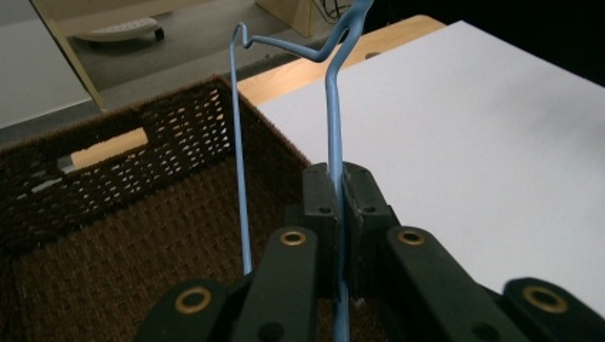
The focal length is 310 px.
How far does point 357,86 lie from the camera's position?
0.52 m

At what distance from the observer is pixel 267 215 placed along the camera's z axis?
0.35 metres

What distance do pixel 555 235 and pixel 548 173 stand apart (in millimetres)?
104

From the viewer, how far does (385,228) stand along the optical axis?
0.08m

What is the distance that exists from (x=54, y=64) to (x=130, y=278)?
3.899ft

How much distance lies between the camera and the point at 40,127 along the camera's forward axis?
119.4cm

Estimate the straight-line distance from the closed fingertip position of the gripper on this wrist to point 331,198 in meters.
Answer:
0.03

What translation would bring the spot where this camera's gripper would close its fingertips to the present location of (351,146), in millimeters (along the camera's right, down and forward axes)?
(59, -43, 322)

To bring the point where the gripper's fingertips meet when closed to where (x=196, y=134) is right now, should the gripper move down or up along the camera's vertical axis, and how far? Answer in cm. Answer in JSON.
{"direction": "up", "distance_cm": 5.0}

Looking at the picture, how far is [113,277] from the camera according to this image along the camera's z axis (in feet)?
0.99

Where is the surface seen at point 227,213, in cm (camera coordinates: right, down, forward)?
(-8.5, 4.7, 35.0)

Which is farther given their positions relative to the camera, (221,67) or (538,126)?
(221,67)

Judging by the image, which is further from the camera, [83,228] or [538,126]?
[538,126]

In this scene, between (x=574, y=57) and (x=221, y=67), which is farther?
(x=221, y=67)

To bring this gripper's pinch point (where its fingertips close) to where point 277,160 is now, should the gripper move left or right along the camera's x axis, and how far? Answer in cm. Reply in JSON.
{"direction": "left", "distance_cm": 3.4}

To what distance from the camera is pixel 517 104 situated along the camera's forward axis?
0.51 meters

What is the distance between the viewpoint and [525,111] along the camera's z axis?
50.1 cm

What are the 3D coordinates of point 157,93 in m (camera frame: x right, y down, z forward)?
(-0.669, -0.360, 1.422)

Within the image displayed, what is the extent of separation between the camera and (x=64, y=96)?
1.19m

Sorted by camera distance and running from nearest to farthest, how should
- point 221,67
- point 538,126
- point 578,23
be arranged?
point 538,126
point 578,23
point 221,67

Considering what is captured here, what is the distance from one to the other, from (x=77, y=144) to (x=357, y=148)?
0.32m

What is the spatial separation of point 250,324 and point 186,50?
184.0 cm

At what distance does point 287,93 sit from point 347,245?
44.5cm

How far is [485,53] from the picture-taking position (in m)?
0.61

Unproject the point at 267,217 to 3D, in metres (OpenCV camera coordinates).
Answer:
(-0.039, 0.051, 0.347)

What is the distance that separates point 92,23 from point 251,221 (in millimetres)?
1236

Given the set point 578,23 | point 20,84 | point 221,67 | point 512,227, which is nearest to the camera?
point 512,227
